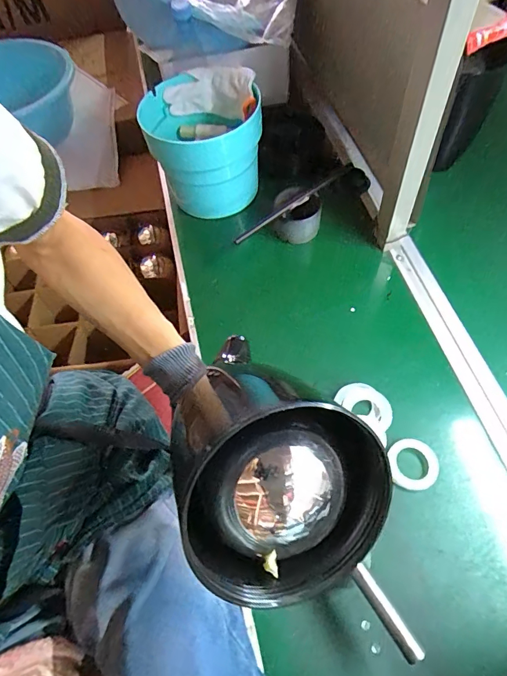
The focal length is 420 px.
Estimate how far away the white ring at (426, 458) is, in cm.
49.5
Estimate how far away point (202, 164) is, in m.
0.629
